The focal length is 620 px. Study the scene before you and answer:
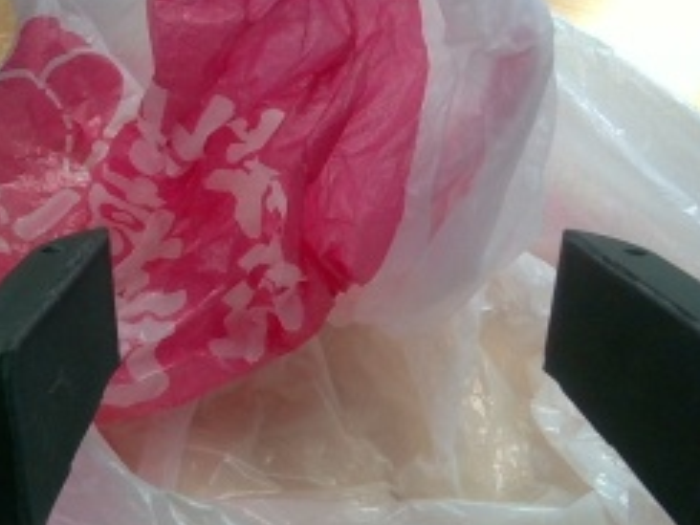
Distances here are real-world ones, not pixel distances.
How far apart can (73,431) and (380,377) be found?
13.2 cm

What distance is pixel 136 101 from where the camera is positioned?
0.753 feet

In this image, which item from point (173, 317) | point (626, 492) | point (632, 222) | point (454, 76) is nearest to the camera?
point (454, 76)

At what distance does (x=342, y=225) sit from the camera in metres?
0.140

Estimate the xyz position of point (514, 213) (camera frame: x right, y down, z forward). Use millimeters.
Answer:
(36, -11, 143)

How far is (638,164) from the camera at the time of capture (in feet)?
0.654

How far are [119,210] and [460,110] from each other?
10.8 cm

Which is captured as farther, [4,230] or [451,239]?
[4,230]

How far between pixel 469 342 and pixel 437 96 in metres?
0.085

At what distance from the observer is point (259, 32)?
122mm

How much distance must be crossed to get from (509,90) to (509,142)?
1.0 cm

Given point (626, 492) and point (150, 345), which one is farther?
point (626, 492)

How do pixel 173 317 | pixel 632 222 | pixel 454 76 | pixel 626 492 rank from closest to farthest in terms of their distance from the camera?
pixel 454 76
pixel 173 317
pixel 626 492
pixel 632 222

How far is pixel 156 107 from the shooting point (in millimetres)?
136

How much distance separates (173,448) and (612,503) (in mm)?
120

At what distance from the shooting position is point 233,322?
0.161 meters

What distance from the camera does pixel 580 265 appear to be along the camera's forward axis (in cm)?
10.0

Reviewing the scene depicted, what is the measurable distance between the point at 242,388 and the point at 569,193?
123 mm

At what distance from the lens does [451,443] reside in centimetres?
19.3

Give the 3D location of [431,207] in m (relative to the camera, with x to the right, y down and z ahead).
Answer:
(0.017, -0.012, 0.135)

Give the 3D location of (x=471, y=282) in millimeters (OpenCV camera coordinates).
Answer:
(28, 5, 151)

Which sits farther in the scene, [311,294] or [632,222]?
[632,222]

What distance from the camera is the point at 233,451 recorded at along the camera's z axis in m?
0.186
